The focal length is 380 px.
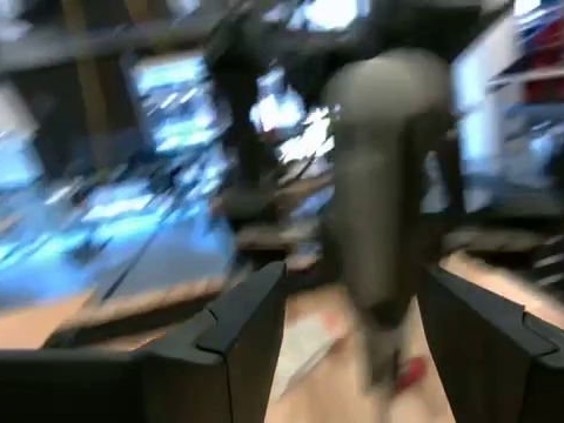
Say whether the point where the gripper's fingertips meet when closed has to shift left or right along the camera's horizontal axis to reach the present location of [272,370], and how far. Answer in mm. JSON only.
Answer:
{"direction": "left", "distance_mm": 23}

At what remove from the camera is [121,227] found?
404.6 cm

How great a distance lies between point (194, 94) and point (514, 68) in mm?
3036

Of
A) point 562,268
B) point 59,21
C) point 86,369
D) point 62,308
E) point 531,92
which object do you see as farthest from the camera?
point 59,21

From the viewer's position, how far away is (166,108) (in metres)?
3.848

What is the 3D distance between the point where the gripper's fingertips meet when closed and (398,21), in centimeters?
15.8

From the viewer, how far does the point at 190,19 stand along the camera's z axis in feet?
12.083

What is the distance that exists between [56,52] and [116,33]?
565 mm

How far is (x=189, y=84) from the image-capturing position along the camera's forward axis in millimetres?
3806

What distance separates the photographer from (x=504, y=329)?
62 mm

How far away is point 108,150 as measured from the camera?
3906 mm

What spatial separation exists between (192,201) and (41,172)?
1.426 metres

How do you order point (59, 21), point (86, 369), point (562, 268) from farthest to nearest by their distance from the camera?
point (59, 21) > point (562, 268) > point (86, 369)

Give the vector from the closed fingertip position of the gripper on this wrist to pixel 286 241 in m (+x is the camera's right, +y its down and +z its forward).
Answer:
(-0.018, -0.002, 0.122)

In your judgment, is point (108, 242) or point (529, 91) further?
point (108, 242)

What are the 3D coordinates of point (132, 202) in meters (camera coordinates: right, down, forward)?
(-1.506, -0.088, 4.021)

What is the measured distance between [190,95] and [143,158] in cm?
77.9

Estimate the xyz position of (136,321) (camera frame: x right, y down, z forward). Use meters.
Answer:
(-0.246, 0.188, 0.673)

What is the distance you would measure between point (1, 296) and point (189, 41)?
9.084 feet

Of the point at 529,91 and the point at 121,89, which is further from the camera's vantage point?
the point at 121,89

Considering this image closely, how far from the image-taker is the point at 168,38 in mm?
3718

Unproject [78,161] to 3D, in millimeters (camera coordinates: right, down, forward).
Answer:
(-1970, -486, 3901)

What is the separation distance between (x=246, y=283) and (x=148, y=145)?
13.451 ft

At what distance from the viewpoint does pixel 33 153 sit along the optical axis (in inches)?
152.36

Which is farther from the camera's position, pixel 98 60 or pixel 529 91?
pixel 98 60

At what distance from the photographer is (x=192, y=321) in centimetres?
7.2

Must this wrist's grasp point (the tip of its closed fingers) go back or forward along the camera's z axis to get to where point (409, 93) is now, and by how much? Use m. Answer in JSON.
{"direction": "forward", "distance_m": 0.060}
